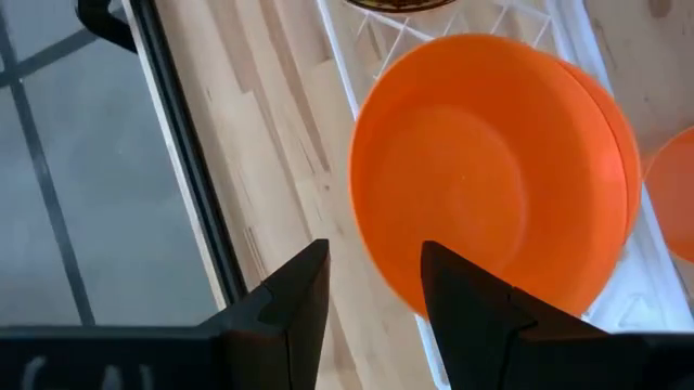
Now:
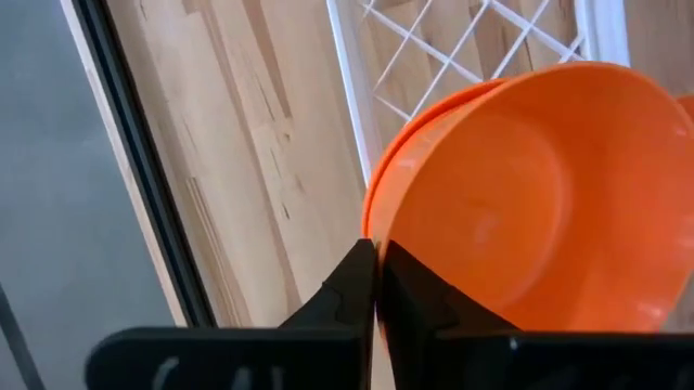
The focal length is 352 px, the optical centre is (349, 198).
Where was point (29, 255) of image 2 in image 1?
[116, 304]
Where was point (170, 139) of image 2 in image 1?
[230, 195]
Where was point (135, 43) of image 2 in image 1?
[203, 120]
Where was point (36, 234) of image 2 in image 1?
[121, 285]
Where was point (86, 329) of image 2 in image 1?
hidden
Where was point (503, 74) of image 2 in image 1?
hidden
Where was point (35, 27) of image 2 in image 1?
[129, 110]
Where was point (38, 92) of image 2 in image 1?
[129, 162]
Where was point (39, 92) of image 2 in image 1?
[129, 162]
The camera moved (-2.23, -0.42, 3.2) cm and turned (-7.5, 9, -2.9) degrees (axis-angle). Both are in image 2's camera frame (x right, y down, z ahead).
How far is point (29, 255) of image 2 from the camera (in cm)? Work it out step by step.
In image 1: (116, 304)
Lens distortion: small
Corrected for the turn = (116, 304) rotated by (7.5, -9, 2.9) degrees = (31, 251)
Disparity in y = 251 - 255 = -4 px, too small to triangulate
Depth by eye: about 128.2 cm
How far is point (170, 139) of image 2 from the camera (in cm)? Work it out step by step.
In image 1: (230, 195)
Lens distortion: small
Corrected for the turn = (230, 195) rotated by (7.5, -9, 2.9) degrees = (164, 139)
Disparity in x = 164 - 170 = -6 px, too small to triangulate
Depth by eye: about 34.1 cm
